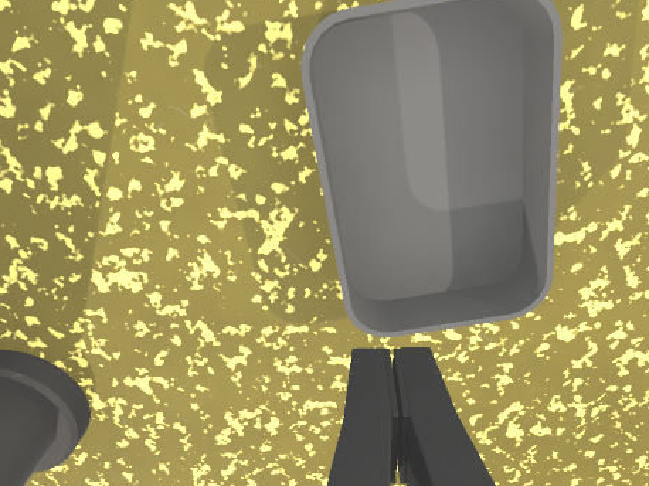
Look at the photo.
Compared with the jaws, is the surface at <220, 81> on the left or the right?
left
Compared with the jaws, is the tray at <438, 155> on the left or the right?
right
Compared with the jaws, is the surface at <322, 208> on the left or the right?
left
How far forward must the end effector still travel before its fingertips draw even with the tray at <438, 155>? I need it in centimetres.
about 14.6cm
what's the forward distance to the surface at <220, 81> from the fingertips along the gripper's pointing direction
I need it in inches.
about 5.7in
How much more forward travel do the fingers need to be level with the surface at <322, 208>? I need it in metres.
about 0.147m
